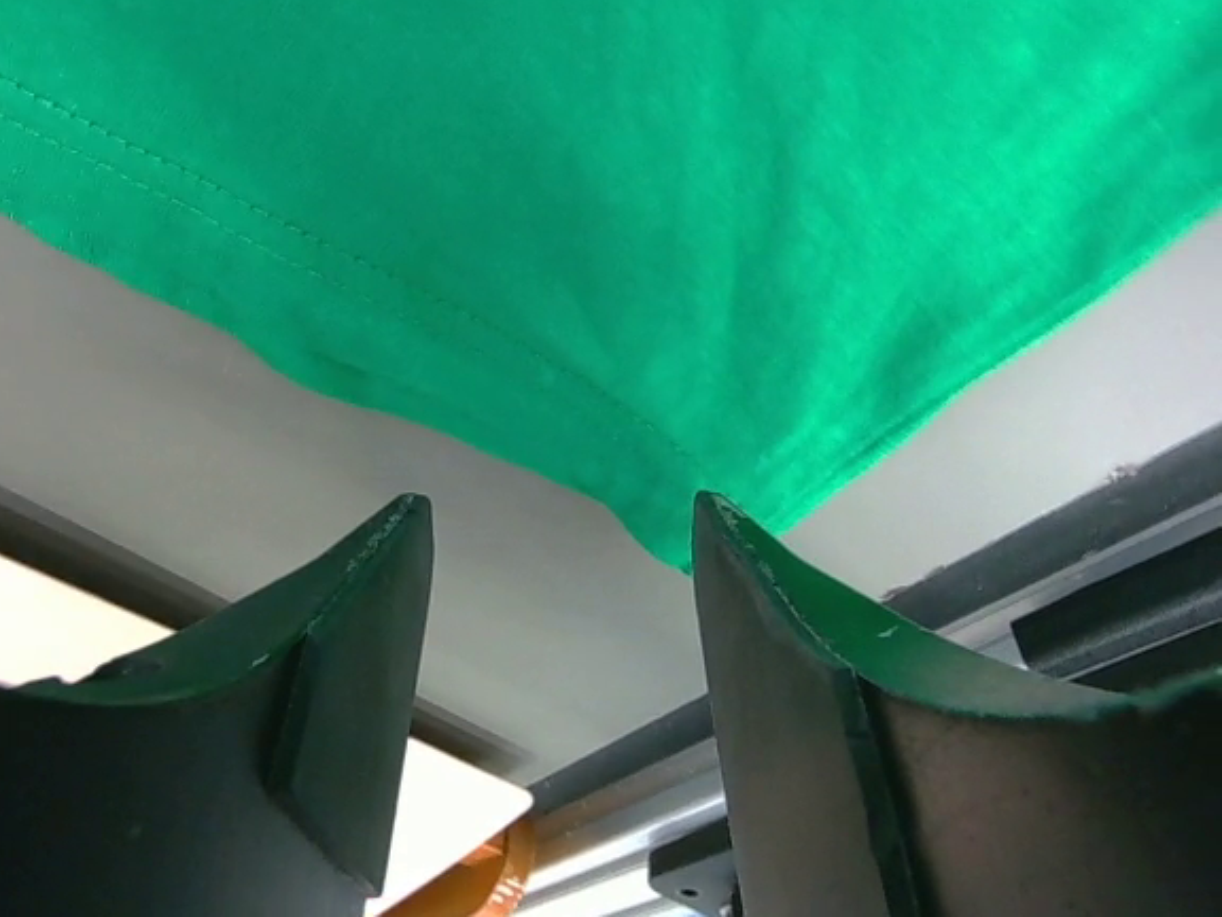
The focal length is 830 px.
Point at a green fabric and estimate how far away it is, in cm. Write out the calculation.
Pixel: (658, 196)
Edges: (35, 230), (1180, 230)
Apparent span = 1180 - 35 = 1145 px
Real span ≈ 18.6 cm
Depth = focal length × real span / apparent span = 830 × 18.6 / 1145 = 13.5 cm
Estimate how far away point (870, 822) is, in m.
0.062
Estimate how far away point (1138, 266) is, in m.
0.123
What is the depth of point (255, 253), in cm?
14.4
